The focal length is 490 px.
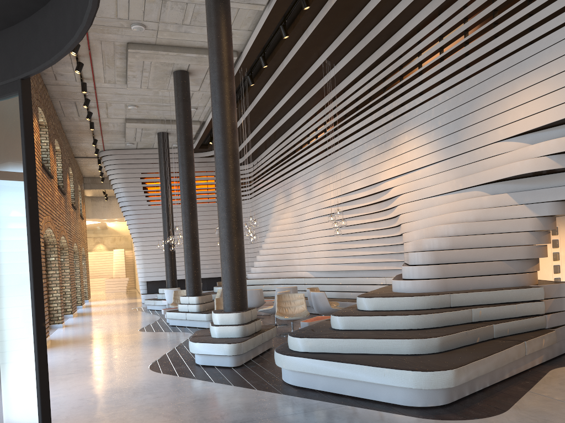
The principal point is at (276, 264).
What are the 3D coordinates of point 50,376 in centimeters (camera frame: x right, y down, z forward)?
(-314, 156, 675)

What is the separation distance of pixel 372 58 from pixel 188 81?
4.40 m

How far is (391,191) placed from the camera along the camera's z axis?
939cm

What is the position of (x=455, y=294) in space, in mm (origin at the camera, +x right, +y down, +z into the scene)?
(2164, 368, 5893)

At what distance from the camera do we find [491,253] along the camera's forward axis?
6330 millimetres

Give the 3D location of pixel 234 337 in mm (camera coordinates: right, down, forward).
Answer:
(-602, 1059, 6964)

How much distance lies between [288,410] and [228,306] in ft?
9.27

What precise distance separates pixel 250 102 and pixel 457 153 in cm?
775

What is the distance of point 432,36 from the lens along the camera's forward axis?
7.93 meters

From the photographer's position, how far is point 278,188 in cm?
1582

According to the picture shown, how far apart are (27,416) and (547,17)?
6.73 meters

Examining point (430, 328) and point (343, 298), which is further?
point (343, 298)

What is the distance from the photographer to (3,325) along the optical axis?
2.68 metres

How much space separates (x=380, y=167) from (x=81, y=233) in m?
15.4

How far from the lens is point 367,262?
11.4 m

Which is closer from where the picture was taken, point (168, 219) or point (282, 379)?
point (282, 379)

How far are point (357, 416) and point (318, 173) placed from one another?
906 centimetres

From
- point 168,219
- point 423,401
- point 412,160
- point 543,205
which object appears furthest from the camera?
point 168,219

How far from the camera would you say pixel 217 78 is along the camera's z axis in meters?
7.16

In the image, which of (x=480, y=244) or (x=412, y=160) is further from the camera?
(x=412, y=160)

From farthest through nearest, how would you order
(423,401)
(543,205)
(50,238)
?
(50,238), (543,205), (423,401)

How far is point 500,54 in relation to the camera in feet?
21.3

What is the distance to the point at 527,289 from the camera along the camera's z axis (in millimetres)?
6076
